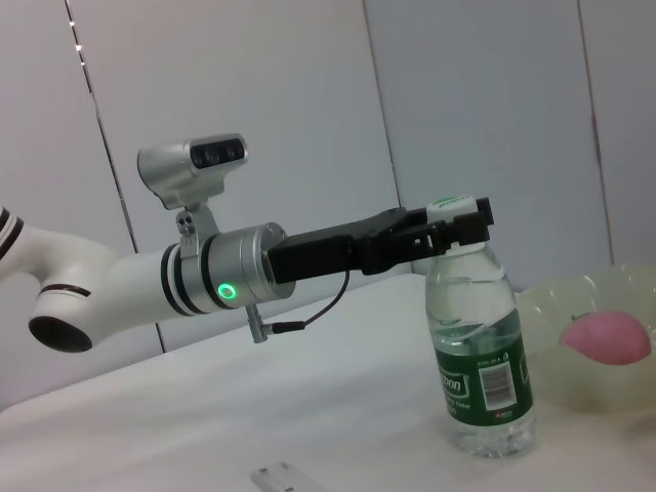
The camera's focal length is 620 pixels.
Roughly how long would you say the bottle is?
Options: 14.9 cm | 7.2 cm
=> 14.9 cm
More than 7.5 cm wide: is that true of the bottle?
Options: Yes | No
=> No
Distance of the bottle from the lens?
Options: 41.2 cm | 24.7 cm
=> 41.2 cm
